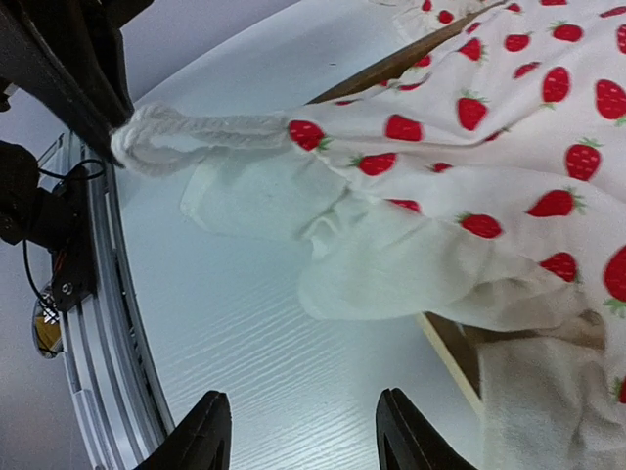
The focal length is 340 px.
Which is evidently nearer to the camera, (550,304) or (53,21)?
(53,21)

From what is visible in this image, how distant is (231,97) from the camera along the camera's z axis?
1.208 ft

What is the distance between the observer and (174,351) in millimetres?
271

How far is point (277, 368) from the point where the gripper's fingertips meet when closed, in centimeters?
15.8

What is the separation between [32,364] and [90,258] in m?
0.175

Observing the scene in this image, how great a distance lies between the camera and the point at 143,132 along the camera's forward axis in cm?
9.4

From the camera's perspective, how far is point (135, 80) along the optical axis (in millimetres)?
420

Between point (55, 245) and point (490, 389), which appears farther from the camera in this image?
point (55, 245)

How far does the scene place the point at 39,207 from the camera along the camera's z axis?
28.6cm

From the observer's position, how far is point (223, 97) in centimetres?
37.2

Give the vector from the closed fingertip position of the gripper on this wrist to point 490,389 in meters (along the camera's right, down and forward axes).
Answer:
(0.074, 0.009, 0.018)

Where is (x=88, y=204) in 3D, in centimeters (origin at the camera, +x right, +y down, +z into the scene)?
(-26.6, -3.9, 35.2)

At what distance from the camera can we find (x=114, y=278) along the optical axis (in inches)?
12.44

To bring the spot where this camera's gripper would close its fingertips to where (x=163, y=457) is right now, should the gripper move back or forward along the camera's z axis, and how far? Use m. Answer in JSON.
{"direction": "back", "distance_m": 0.035}

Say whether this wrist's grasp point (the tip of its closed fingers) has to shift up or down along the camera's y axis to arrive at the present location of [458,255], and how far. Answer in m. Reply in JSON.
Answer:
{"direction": "up", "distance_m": 0.045}

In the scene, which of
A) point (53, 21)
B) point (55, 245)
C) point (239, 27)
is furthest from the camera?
point (239, 27)

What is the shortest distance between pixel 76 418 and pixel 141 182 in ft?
0.911

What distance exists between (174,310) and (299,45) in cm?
33.4

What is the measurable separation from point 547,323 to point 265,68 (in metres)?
0.383

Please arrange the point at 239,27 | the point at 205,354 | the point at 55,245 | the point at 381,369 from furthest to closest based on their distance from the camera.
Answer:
1. the point at 239,27
2. the point at 55,245
3. the point at 205,354
4. the point at 381,369

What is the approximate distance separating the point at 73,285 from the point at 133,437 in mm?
175

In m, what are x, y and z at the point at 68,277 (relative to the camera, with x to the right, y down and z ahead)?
(-0.268, 0.047, 0.314)

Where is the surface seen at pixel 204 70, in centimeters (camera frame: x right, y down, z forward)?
(-13.7, -22.4, 40.7)

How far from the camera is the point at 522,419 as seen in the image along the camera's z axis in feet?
0.328

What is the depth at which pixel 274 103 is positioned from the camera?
343 millimetres

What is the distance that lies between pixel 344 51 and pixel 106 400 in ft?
1.475

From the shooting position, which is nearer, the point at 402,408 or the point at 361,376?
the point at 402,408
